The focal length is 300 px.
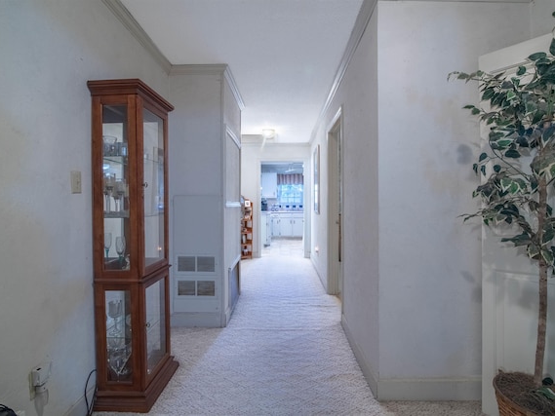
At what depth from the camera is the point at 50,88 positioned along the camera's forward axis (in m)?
1.44

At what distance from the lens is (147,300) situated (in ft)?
6.29

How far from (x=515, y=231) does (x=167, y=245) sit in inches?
84.7

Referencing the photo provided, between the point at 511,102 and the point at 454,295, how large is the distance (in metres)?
1.08

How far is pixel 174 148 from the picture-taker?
293cm

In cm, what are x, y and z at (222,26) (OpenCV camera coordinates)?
(-40, -135, 221)

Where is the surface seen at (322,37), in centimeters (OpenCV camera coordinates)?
(36, -135, 233)

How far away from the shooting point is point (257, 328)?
2829mm

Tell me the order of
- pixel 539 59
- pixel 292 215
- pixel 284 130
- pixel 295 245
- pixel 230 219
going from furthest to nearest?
pixel 292 215 → pixel 295 245 → pixel 284 130 → pixel 230 219 → pixel 539 59

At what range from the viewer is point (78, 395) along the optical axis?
1619mm

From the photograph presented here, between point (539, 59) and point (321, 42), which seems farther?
point (321, 42)

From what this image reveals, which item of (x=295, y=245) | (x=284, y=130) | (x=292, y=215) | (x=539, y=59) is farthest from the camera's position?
(x=292, y=215)

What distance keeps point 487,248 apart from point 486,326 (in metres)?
0.43

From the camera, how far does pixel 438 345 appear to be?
5.67ft

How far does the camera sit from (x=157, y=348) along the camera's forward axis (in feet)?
6.67

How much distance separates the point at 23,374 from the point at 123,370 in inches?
22.4

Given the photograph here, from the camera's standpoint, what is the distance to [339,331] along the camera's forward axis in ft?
8.96

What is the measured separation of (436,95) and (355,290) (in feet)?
4.89

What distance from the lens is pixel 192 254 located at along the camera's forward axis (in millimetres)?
2912

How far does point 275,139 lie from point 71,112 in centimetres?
467

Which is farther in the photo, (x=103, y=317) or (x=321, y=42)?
(x=321, y=42)

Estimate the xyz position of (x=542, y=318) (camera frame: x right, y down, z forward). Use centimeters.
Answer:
(118, 49, 129)
